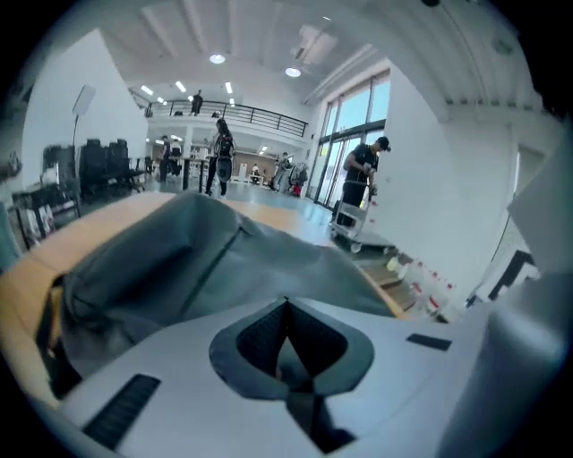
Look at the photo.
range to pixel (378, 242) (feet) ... 6
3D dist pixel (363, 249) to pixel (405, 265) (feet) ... 2
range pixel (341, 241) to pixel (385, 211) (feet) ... 4
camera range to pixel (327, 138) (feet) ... 15
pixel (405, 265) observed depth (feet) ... 5
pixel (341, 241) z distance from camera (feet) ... 7
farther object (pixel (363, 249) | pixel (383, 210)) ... pixel (383, 210)
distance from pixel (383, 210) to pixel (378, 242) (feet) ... 3
